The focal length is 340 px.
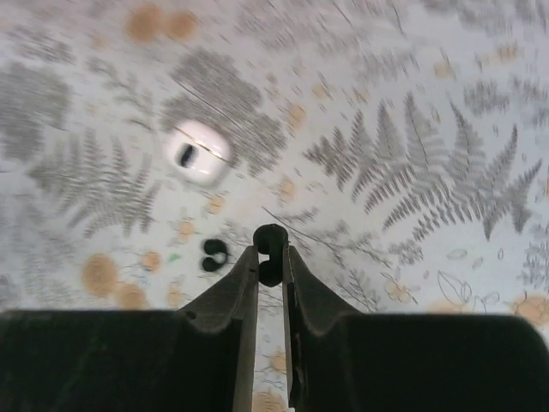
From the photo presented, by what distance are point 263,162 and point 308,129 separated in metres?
0.044

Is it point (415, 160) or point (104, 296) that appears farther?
point (104, 296)

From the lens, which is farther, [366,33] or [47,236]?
[47,236]

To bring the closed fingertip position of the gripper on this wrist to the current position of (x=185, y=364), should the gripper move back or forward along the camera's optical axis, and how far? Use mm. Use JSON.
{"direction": "back", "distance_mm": 108}

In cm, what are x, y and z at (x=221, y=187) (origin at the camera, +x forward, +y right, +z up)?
(28.0, -4.4, 1.8)

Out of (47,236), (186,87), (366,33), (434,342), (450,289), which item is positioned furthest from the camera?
(47,236)

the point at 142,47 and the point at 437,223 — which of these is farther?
the point at 142,47

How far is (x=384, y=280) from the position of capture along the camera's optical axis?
0.240m

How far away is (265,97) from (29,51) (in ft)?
0.896

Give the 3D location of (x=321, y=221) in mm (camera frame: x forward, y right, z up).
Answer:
(255, 35, -8)

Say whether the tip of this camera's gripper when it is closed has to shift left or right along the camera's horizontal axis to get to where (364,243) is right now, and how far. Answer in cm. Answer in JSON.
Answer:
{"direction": "right", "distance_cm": 6.6}

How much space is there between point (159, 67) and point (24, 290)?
25.4 centimetres

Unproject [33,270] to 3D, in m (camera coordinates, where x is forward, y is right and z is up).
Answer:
(0.327, -0.237, -0.060)

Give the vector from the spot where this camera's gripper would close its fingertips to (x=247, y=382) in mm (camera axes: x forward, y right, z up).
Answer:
(-63, -6, -25)

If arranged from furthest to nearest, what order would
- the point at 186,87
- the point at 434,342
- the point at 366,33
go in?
1. the point at 186,87
2. the point at 366,33
3. the point at 434,342

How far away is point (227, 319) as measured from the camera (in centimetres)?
7.1

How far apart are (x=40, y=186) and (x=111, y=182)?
0.281 feet

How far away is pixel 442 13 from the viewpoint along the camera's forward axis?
243 millimetres

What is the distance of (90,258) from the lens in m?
0.310

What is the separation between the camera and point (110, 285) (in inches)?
11.90

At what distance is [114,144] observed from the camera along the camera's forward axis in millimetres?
313

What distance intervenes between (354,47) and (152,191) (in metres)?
0.206

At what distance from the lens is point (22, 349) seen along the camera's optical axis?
3.2 centimetres

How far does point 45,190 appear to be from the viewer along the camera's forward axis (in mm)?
332

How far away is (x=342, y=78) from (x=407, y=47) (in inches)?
2.02

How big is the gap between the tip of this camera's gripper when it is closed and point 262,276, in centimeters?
1.2

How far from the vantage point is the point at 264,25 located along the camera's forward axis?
281 mm
